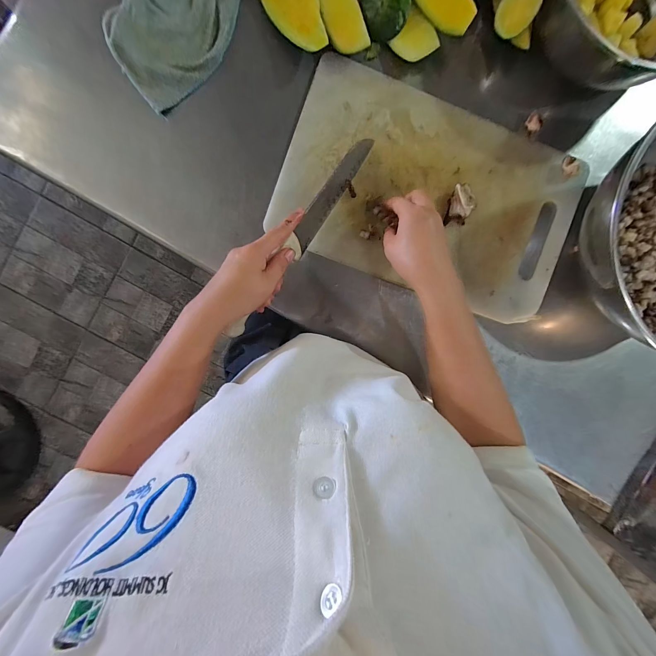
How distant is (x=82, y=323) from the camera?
3.811 ft

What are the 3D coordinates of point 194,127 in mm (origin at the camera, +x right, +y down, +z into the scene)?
(-169, -253, 364)

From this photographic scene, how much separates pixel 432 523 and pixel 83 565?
0.565 ft

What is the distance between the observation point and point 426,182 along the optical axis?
1.261ft

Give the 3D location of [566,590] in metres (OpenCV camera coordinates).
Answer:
(0.136, 0.150, 0.165)

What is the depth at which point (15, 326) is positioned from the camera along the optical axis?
43.69 inches

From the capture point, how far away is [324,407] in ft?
0.70

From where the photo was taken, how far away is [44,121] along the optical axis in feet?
1.17

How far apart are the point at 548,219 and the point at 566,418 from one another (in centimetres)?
29.6

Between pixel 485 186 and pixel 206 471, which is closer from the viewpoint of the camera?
pixel 206 471

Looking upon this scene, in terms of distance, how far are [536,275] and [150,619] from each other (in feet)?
1.66

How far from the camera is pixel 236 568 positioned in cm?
13.2

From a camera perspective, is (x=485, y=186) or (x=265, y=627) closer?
(x=265, y=627)

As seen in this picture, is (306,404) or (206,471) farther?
(306,404)

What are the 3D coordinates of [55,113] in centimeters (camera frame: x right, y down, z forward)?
(-33.7, -26.6, 35.7)

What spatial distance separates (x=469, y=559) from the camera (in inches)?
6.14

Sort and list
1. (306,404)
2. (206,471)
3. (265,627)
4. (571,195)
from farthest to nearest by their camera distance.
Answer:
(571,195) > (306,404) > (206,471) > (265,627)

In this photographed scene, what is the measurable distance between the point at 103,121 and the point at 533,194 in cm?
56.7

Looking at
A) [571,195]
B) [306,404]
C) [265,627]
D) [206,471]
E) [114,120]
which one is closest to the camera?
[265,627]

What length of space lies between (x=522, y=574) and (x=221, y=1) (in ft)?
2.02

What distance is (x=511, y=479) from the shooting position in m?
0.26

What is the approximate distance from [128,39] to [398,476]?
0.54m

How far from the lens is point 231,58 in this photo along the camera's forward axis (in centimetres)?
36.0
